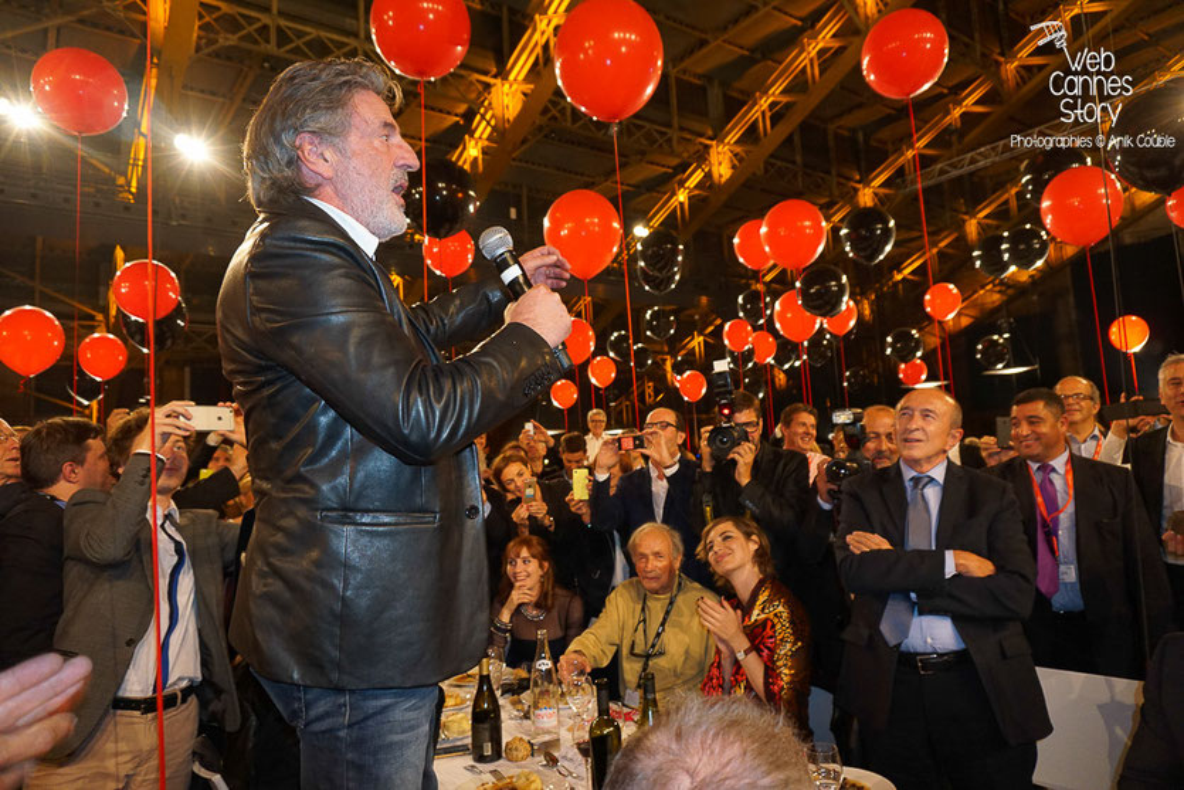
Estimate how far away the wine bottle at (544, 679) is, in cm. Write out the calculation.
Edges: (544, 629), (543, 743)
Real size ≈ 33.0 cm
Apparent size = √((544 - 543)² + (743 - 629)²) = 114 px
Focal length ≈ 770 px
Depth = focal length · real size / apparent size = 770 · 33.0 / 114 = 222.9 cm
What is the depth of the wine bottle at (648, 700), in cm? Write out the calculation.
Edges: (650, 672), (648, 727)
Real size ≈ 13.9 cm
Apparent size = √((650 - 648)² + (727 - 672)²) = 55 px
Depth = focal length · real size / apparent size = 770 · 13.9 / 55 = 194.6 cm
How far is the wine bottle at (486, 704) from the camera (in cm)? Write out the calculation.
Edges: (486, 657), (486, 763)
Real size ≈ 29.3 cm
Apparent size = 763 - 657 = 106 px
Depth = focal length · real size / apparent size = 770 · 29.3 / 106 = 212.8 cm
